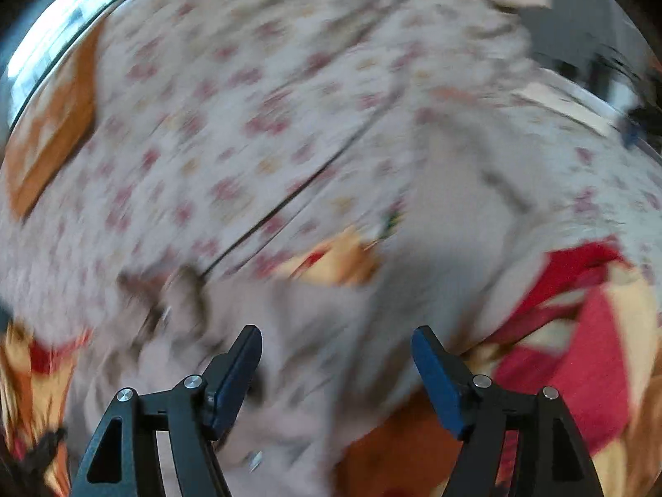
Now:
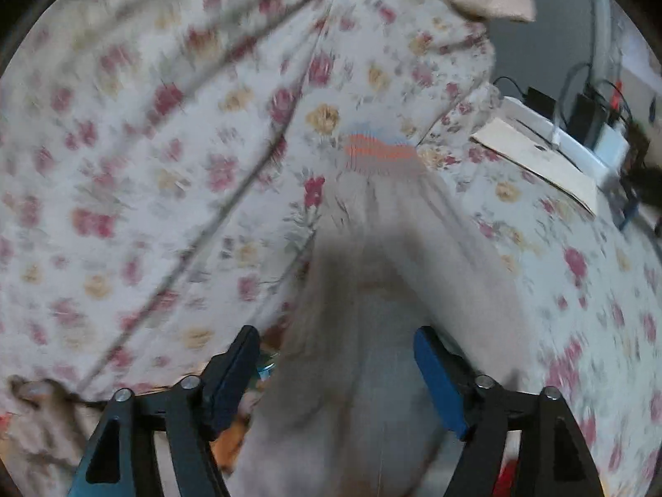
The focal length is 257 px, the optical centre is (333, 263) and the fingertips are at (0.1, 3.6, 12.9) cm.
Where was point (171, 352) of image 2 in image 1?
[318, 218]
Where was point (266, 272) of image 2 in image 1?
[398, 159]
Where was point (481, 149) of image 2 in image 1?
[521, 99]
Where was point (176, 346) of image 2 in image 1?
[324, 213]
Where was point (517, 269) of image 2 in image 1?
[543, 154]
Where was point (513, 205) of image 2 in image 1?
[541, 126]
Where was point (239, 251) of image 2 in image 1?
[384, 143]
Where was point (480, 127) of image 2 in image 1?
[522, 88]
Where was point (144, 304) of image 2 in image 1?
[311, 175]
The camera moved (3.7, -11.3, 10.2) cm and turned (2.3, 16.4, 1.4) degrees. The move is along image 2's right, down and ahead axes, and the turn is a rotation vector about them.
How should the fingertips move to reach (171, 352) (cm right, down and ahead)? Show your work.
Match in image 1: (318, 218)
Lens distortion: too large to triangulate
Estimated depth ~ 17.2 cm
Right of the camera ~ -13.3 cm
Down from the camera ~ 7.4 cm
From the fingertips = (right, down, depth) - fingertips = (-13.3, 7.4, 17.2) - (0.1, 3.6, 12.9) = (-13.4, 3.8, 4.3) cm
Between the fingers? no
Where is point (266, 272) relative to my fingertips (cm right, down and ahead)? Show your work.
Match in image 1: (398, 159)
Lens distortion: too large to triangulate
Estimated depth ~ 18.2 cm
Right of the camera = (x - centre x) * depth / focal length = (266 - 333) * 18.2 / 257 = -4.7 cm
Down from the camera = (y - centre y) * depth / focal length = (272 - 263) * 18.2 / 257 = 0.6 cm
From the fingertips = (right, down, depth) - fingertips = (-4.7, 0.6, 18.2) - (0.1, 3.6, 12.9) = (-4.8, -3.0, 5.3) cm
Between the fingers? no
